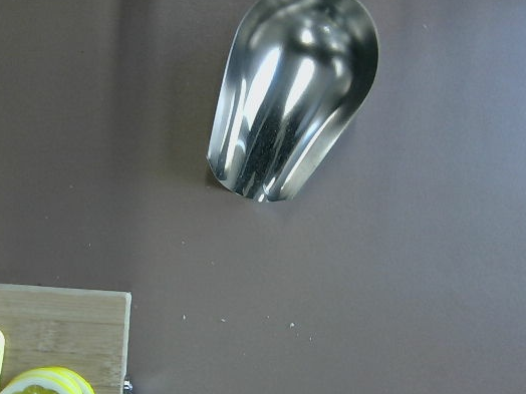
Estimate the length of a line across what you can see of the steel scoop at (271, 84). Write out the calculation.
Physical size: about 9.4 cm
Endpoints: (224, 71), (357, 110)
Size in the image = sqrt((357 - 224)^2 + (110 - 71)^2) = 139 px
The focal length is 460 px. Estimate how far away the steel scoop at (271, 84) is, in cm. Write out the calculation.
Depth = focal length * physical size / size in the image = 460 * 9.4 / 139 = 31.1 cm
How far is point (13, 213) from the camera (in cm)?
33.3
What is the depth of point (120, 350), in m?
0.325
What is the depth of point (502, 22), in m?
0.352
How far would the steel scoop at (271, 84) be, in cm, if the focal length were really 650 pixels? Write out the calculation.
Depth = focal length * physical size / size in the image = 650 * 9.4 / 139 = 44.0 cm
